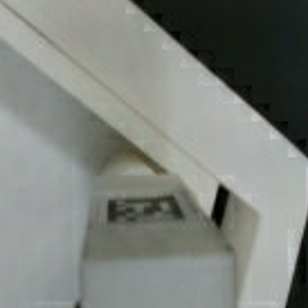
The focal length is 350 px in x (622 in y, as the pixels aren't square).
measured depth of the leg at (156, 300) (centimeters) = 6.9
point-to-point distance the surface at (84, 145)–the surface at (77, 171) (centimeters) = 0.7
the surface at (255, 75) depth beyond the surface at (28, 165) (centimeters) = 2.3
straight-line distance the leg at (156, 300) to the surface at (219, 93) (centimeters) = 8.0
